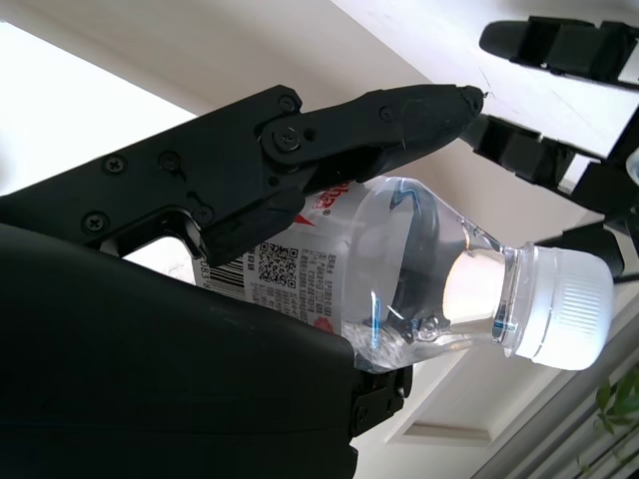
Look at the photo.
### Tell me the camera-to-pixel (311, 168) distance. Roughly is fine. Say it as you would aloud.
three inches

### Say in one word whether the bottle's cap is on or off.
On

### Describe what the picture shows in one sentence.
A black robotic hand grips a clear plastic bottle with a white cap, with another black robotic hand or gripper at the right and a pale ceiling behind.

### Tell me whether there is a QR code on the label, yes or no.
Yes, there is a QR code printed on the label.

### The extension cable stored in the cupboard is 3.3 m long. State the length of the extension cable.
3.3 m

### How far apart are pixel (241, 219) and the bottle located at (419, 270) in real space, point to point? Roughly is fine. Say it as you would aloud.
two inches

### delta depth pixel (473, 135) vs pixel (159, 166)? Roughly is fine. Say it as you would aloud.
seven inches

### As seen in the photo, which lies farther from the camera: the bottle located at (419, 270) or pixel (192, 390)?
the bottle located at (419, 270)

